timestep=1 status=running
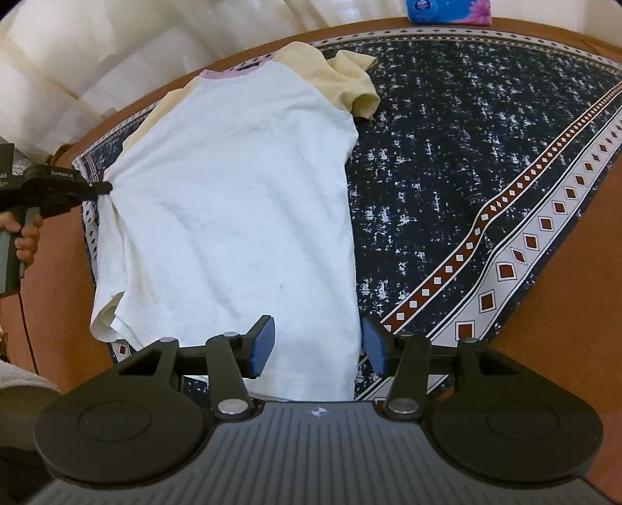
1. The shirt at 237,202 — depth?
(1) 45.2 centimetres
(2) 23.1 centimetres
(2)
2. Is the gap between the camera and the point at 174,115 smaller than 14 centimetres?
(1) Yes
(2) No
(2)
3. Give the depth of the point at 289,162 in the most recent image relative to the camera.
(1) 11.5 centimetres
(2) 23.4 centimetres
(2)
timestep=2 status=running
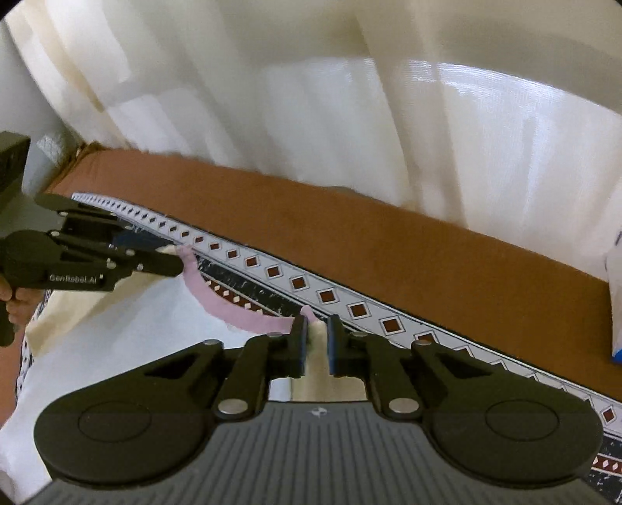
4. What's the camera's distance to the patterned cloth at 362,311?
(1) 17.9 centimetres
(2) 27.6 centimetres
(1)
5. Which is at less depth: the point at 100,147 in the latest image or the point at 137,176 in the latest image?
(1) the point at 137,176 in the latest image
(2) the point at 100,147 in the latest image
(1)
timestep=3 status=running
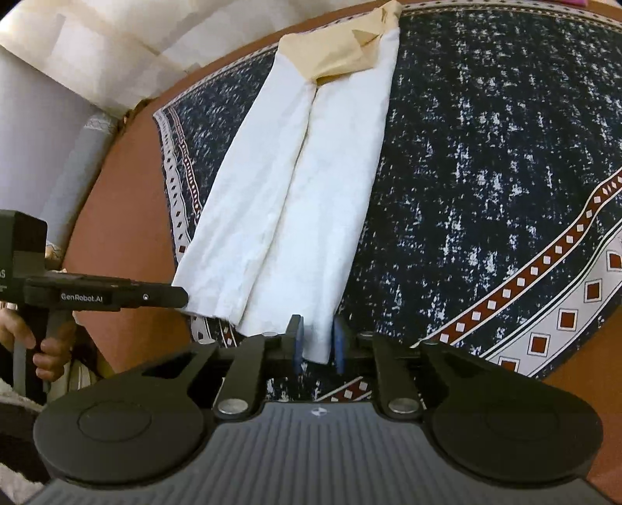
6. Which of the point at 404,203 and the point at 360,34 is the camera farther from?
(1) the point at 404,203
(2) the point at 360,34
(2)
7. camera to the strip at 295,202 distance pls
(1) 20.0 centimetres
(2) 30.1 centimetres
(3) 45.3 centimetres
(1)
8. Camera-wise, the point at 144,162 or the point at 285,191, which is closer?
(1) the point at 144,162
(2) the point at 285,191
(2)
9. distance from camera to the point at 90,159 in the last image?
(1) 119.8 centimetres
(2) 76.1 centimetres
(2)
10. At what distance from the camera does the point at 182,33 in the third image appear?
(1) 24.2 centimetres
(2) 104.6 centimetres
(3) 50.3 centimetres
(3)
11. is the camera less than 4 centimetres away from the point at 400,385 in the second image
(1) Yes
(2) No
(2)
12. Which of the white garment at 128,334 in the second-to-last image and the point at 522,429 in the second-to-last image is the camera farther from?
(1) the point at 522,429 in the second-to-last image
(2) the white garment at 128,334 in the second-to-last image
(2)
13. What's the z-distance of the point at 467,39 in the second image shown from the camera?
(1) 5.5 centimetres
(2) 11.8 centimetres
(2)
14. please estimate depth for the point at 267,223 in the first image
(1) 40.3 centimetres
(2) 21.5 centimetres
(2)
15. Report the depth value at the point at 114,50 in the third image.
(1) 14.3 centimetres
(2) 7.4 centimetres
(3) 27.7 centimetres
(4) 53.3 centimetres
(4)
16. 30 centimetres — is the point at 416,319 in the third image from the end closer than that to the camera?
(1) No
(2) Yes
(2)
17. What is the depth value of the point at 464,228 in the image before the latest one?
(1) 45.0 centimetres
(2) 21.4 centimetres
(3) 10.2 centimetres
(2)
